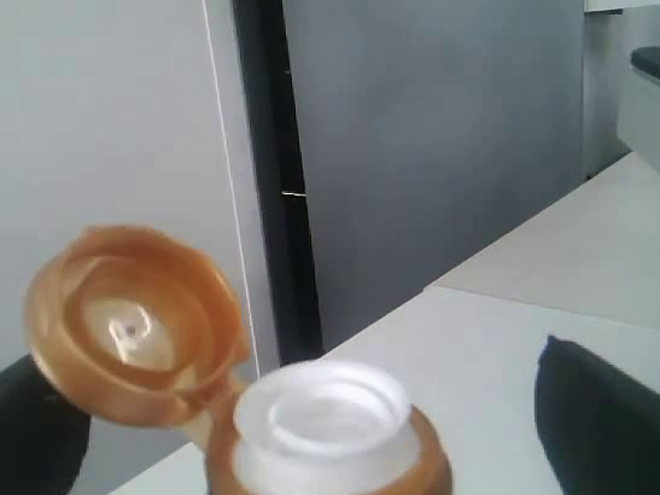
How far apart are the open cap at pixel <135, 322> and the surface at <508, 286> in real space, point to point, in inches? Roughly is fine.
Looks like 27 inches.
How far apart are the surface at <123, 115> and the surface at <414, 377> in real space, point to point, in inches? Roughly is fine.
Looks like 23 inches.
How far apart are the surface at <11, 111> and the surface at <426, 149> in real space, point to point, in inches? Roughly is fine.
Looks like 36 inches.
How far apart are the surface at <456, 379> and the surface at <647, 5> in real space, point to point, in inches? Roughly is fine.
Looks like 75 inches.
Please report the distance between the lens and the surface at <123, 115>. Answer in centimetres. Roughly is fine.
88 centimetres or so.
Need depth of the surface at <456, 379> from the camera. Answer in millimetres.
Estimated at 566 millimetres.
